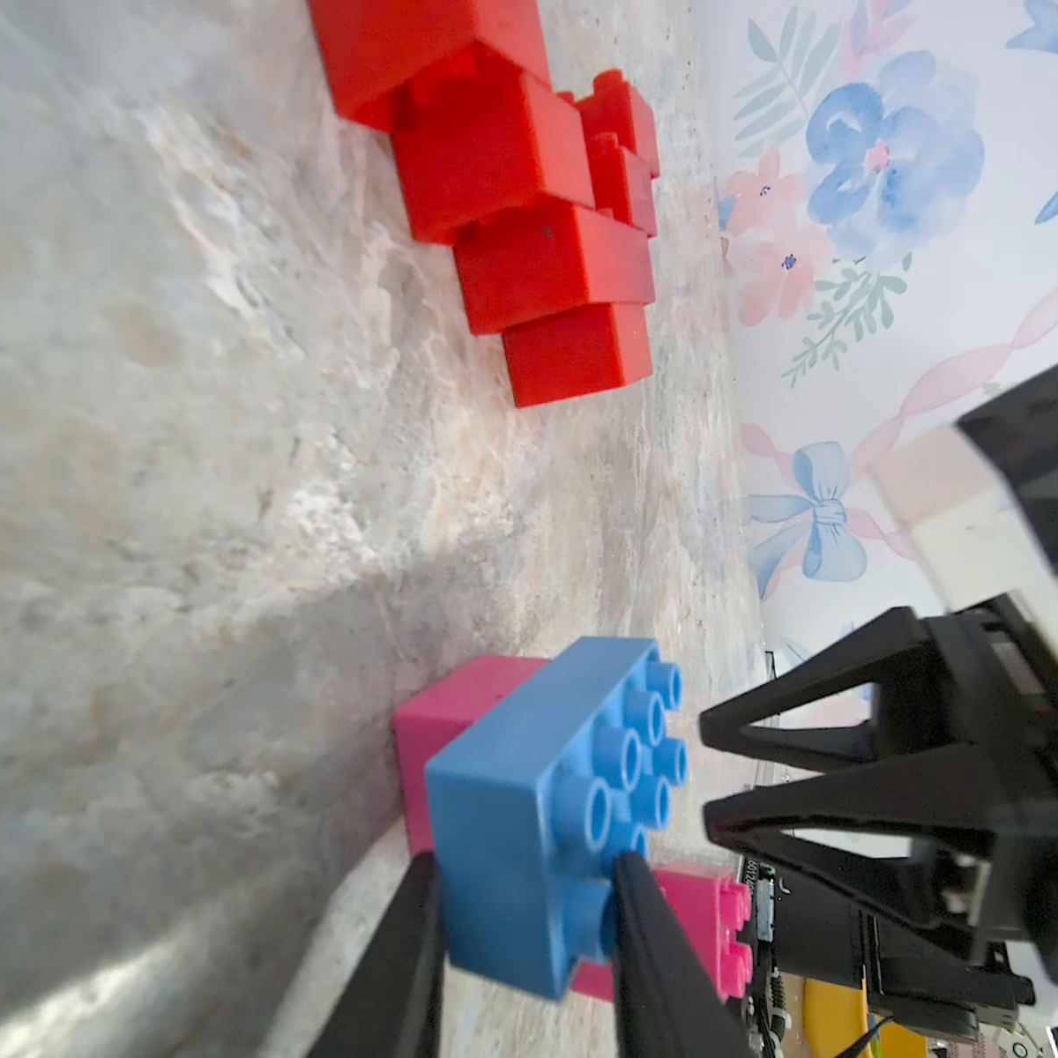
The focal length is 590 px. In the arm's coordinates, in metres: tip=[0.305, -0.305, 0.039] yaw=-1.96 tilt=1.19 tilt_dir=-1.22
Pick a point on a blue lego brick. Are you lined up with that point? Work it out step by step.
Blue lego brick: at (519, 815)
Going straight down, the gripper lands at: (396, 850)
Error right in the image ≈ -0.017 m (as if seen from straight overhead; perspective puts the point's pixel right of the landing spot)
Error up in the image ≈ 0.012 m
Image right, in the arm's axes = (cos(yaw), sin(yaw)) = (cos(-1.96), sin(-1.96)) = (-0.379, -0.925)
Image up, in the arm's axes = (-sin(yaw), cos(yaw)) = (0.925, -0.379)
Move = error right · image right + error up · image up = -0.017 · (-0.379, -0.925) + 0.012 · (0.925, -0.379) = (0.018, 0.011) m
Goal = tip + move = (0.305, -0.305) + (0.018, 0.011) = (0.323, -0.294) m
Length of the move = √(0.018² + 0.011²) = 0.021 m
Lined up (within 0.02 m)? 0.021 ≥ 0.02, so no
